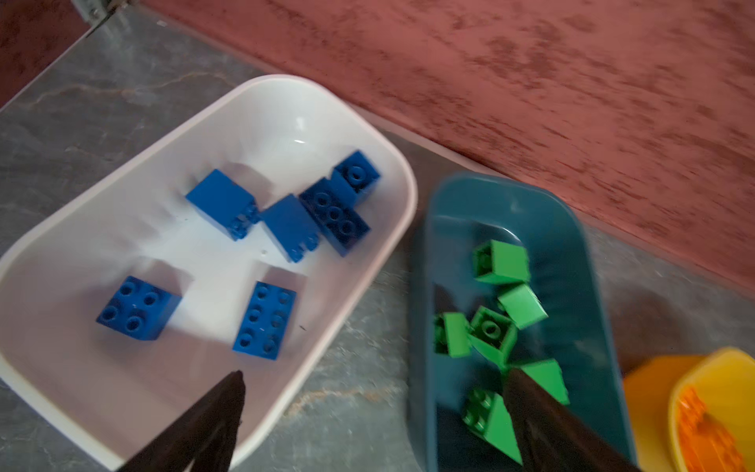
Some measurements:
1. To bring the blue brick at pixel (x=271, y=303) to the white container at pixel (x=108, y=386), is the motion to the right or to the left in the image?
A. left B. right
A. left
2. The white container at pixel (x=108, y=386) doesn't move. Which way, right or left, does the dark blue lego at pixel (x=292, y=227) need to travel in the image to reach it?
A. left B. right
A. left
3. Should the dark blue lego at pixel (x=292, y=227) go down or up in the frame in order to reach the blue brick at pixel (x=271, y=303)?
A. down B. up
A. down
4. Would 4 centimetres of travel straight ahead put the fingertips further forward than the blue brick at pixel (x=271, y=303)?
A. No B. Yes
A. No
